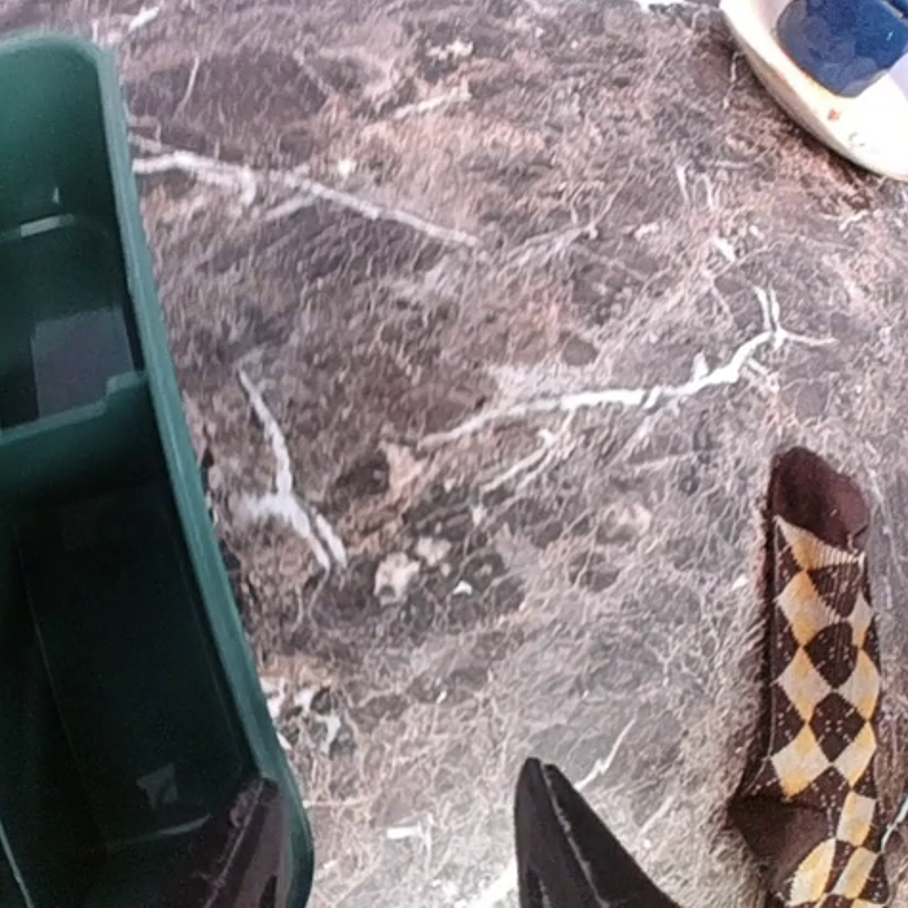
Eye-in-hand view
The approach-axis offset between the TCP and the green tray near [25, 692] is 5.1cm.
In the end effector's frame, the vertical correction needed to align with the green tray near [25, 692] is 3.7cm down.
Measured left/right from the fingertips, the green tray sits 10.0cm left.
